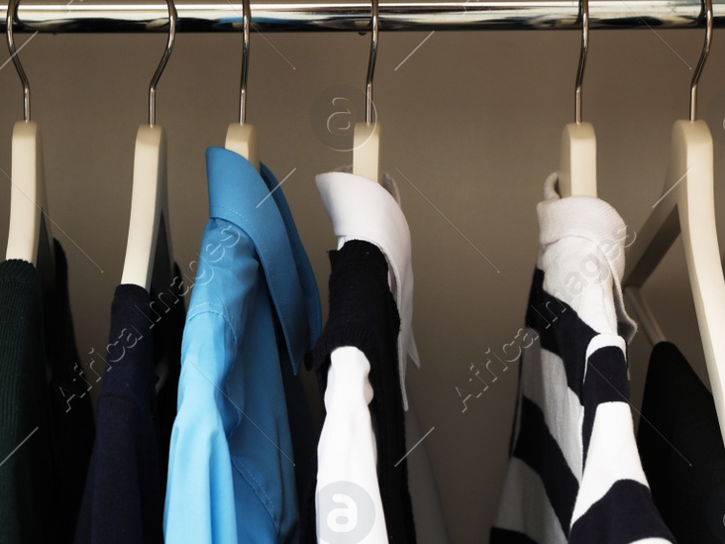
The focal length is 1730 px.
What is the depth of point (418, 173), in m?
1.024
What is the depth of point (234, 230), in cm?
79.3
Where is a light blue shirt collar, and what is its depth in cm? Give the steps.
Location: (271, 243)
Endpoints: (224, 148), (314, 343)
Apparent size = √((314 - 224)² + (343 - 148)²) = 215 px
True size ≈ 10.0 cm
Depth = focal length · true size / apparent size = 1730 · 10.0 / 215 = 80.5 cm
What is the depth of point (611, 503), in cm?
69.5
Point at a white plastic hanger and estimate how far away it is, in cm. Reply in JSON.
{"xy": [705, 281], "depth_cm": 80.0}
